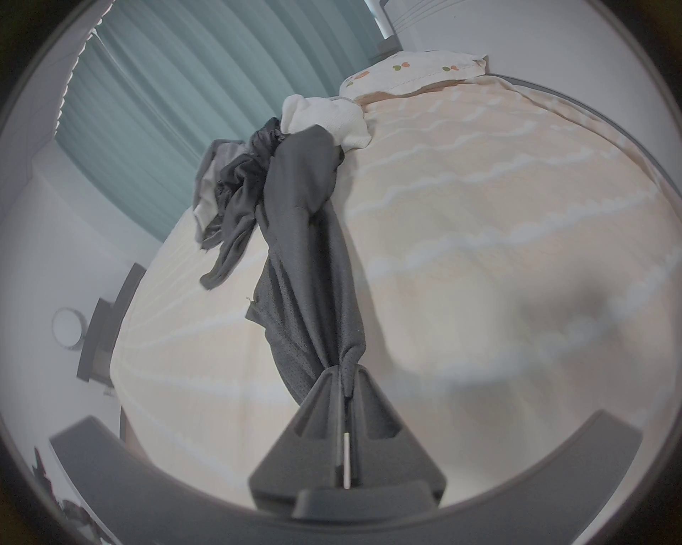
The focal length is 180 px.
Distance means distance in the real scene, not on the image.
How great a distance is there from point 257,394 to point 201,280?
217 millimetres

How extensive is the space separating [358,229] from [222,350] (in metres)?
0.187

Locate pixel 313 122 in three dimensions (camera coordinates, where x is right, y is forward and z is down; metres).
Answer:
(-0.043, 0.247, -0.243)

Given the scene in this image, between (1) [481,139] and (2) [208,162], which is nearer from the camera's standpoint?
(1) [481,139]

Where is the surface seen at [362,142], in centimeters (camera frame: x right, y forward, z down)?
(3.7, 26.7, -21.6)

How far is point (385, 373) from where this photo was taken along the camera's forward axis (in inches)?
3.69

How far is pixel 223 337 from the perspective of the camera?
176 millimetres

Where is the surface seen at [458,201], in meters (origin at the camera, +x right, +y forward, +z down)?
(0.098, 0.130, -0.059)

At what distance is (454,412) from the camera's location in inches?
2.66

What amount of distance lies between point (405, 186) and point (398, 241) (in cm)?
7.3

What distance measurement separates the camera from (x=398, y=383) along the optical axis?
0.088m

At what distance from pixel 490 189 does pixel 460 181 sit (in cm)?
2.8

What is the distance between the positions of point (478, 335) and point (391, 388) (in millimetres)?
55

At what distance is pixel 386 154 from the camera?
0.220 metres

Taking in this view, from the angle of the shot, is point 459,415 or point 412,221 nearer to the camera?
point 459,415

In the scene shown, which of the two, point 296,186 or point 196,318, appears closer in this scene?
point 296,186

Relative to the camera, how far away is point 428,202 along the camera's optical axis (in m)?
0.144

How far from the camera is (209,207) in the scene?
0.306m

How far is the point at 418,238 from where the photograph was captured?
130 mm

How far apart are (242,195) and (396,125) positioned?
0.964 feet

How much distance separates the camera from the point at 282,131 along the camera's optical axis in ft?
0.909

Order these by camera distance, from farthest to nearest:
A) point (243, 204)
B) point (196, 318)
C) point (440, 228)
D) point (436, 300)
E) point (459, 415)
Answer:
point (243, 204), point (196, 318), point (440, 228), point (436, 300), point (459, 415)

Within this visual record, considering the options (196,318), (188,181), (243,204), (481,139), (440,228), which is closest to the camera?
(440,228)
